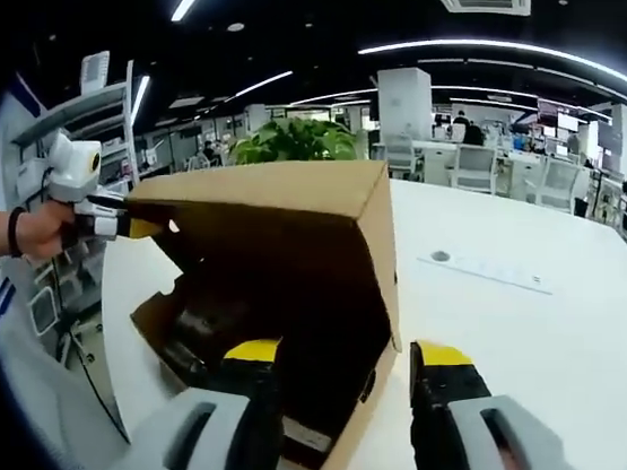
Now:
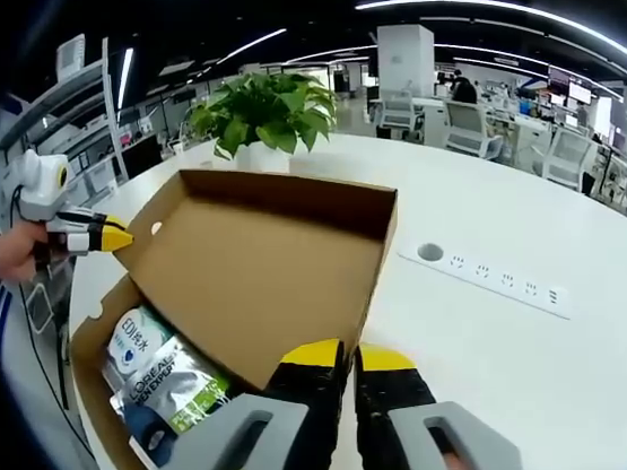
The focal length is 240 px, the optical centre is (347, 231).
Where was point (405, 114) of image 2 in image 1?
[405, 157]
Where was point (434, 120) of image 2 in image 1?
[433, 161]
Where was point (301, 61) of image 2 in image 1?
[304, 104]
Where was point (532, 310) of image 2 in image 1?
[522, 288]
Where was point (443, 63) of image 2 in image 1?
[440, 105]
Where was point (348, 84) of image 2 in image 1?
[349, 127]
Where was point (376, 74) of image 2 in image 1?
[377, 117]
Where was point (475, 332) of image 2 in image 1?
[480, 302]
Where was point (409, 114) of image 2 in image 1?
[410, 157]
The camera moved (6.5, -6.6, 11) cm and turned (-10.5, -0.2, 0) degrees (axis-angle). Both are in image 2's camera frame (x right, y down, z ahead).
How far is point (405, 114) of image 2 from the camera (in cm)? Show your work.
Match in image 1: (405, 157)
Lens distortion: too large to triangulate
Depth ≈ 279.2 cm
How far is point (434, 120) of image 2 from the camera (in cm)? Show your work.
Match in image 1: (433, 161)
Lens distortion: too large to triangulate
Depth ≈ 255.2 cm
